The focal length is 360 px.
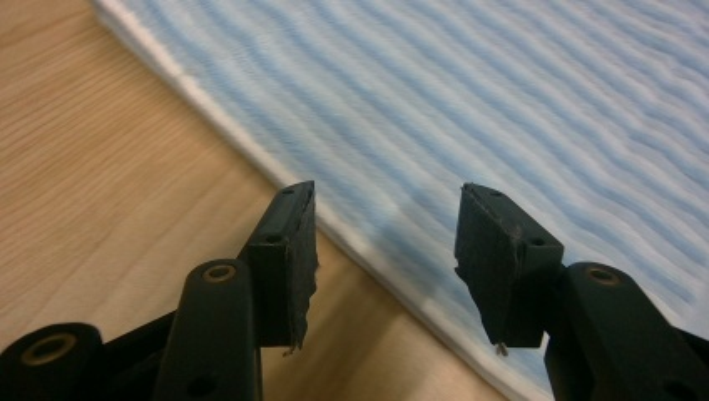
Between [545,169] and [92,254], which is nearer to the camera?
[92,254]

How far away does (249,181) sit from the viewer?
5.24 inches

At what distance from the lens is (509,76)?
0.165 m

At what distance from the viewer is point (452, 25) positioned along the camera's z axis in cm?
17.3

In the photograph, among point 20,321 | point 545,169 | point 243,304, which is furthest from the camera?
point 545,169

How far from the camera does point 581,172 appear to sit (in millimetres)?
150

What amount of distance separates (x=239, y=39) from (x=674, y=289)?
0.198 metres

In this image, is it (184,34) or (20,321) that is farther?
(184,34)

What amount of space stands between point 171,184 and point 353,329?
82 millimetres

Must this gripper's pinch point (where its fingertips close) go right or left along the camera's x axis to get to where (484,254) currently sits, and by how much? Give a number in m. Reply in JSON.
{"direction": "right", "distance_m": 0.020}

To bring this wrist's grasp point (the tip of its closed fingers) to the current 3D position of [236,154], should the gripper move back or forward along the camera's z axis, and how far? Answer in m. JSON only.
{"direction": "forward", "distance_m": 0.024}

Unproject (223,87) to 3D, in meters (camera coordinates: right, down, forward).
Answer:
(-0.052, -0.045, 0.145)

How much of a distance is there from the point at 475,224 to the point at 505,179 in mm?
64

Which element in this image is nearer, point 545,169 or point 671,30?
point 545,169

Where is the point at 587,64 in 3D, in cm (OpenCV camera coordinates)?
(11.4, -6.6, 17.4)

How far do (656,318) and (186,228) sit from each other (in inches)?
4.96

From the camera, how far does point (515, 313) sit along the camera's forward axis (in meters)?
0.074

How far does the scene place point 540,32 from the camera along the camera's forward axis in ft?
0.582

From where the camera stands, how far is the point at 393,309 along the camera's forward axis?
124 millimetres

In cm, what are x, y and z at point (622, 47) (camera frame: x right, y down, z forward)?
(13.7, -7.7, 18.1)

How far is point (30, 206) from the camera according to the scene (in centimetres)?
12.1

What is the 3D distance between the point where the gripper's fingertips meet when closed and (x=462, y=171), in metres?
0.048

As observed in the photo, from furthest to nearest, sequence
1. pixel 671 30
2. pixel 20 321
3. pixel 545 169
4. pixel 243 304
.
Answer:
pixel 671 30
pixel 545 169
pixel 20 321
pixel 243 304

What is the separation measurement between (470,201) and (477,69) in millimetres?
97

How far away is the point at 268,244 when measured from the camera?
0.072 m

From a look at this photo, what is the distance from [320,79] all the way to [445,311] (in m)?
0.104

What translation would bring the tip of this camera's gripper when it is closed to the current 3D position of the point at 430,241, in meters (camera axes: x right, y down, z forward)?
(0.017, 0.008, 0.018)
